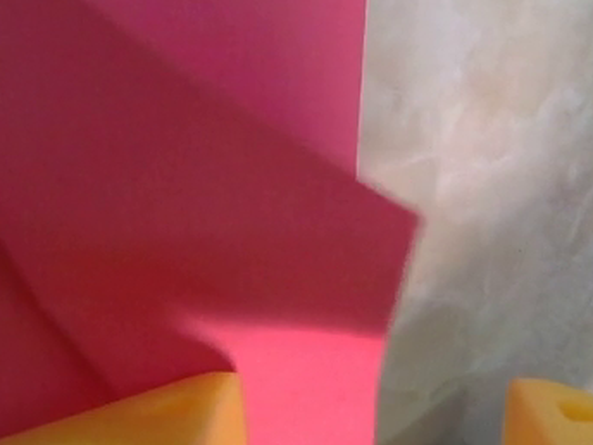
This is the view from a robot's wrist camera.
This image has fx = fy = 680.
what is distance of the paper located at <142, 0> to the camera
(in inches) 3.0 in
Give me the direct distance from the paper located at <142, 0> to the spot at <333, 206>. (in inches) 1.5 in
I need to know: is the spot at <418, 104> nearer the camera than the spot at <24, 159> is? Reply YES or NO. NO
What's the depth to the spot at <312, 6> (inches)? 3.6 in
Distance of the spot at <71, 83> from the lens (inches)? 2.9 in
